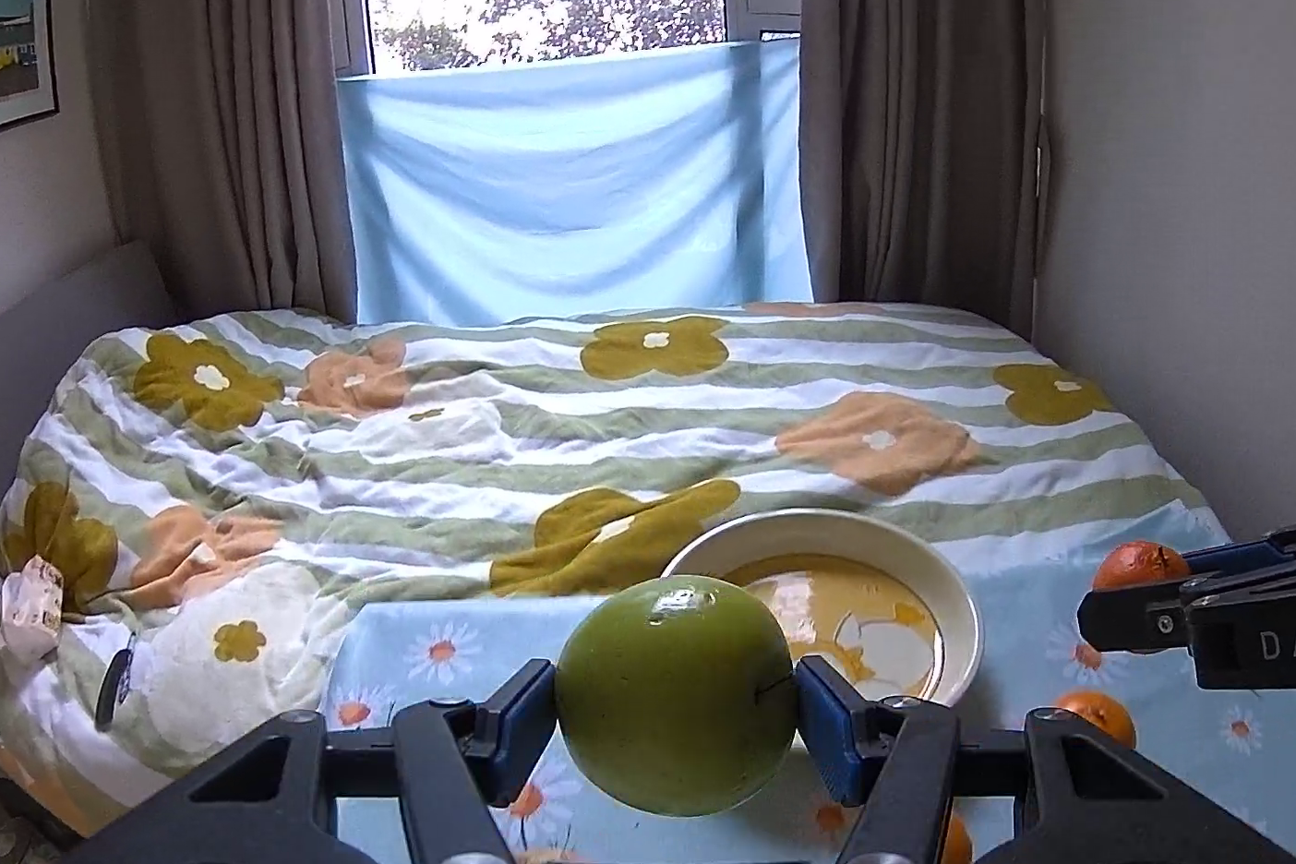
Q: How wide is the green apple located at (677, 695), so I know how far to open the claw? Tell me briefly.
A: Around 49 mm across.
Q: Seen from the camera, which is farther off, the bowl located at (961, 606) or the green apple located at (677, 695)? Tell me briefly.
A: The bowl, by depth.
